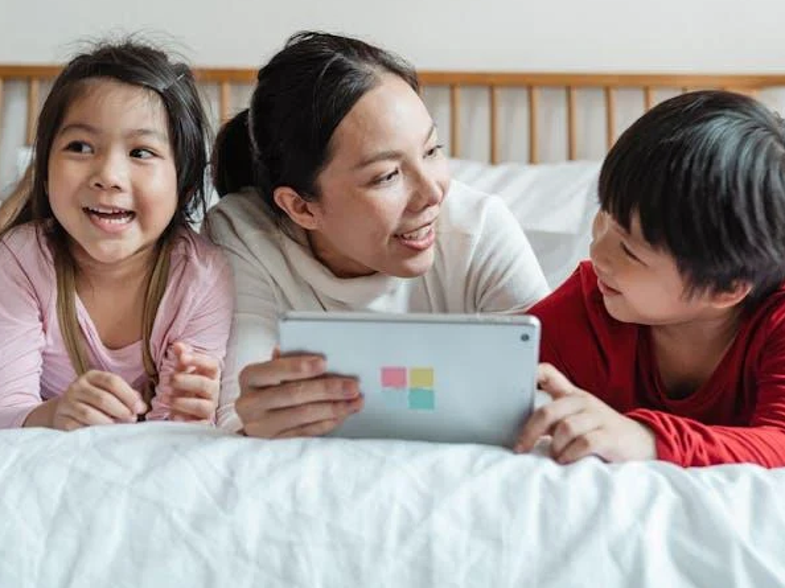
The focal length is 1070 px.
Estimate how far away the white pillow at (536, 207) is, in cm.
214.5
